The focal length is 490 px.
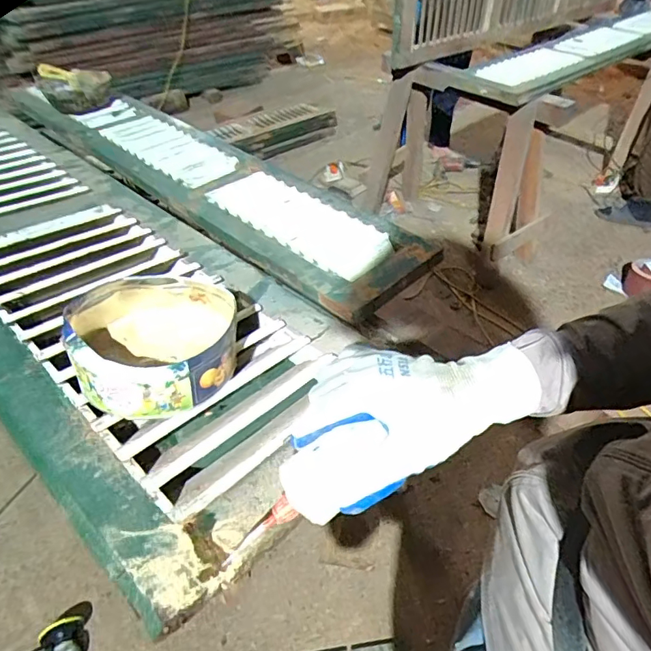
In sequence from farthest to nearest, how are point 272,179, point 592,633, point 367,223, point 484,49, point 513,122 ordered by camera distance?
point 484,49
point 513,122
point 272,179
point 367,223
point 592,633

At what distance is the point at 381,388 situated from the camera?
33.6 cm

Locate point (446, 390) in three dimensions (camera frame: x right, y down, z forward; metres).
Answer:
(0.083, 0.045, 0.336)

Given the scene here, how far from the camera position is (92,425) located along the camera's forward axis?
44.6 centimetres

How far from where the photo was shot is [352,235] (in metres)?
1.021

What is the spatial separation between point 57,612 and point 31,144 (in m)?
1.021

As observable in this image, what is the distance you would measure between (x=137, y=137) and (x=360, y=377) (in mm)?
1239

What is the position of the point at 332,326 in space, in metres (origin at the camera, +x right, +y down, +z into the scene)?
(0.008, 0.002, 0.579)

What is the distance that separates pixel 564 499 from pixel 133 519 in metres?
0.327

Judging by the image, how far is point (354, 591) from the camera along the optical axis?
1177mm

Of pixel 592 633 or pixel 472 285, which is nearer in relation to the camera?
pixel 592 633

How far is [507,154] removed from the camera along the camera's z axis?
171.3cm

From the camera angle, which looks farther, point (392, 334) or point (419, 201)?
point (419, 201)

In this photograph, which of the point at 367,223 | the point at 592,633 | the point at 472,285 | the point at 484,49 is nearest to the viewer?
the point at 592,633

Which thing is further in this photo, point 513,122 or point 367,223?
point 513,122

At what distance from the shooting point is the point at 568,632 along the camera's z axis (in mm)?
309

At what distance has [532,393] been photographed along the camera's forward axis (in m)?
0.339

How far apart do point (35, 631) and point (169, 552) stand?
3.511 ft

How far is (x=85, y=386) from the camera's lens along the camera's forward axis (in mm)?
439

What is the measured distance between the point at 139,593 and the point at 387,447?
205 mm

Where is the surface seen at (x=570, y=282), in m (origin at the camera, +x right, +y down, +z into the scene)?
(0.999, -0.175, 2.008)

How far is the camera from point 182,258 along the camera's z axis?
2.161 feet

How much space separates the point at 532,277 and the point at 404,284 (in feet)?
4.175
